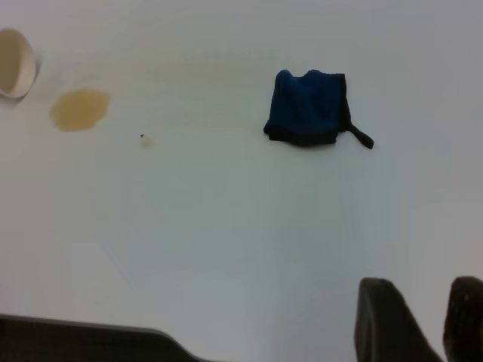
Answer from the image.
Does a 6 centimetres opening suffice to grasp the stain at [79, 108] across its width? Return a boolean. false
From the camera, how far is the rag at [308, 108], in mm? approximately 597 millimetres
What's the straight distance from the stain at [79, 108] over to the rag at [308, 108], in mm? approximately 308 millimetres
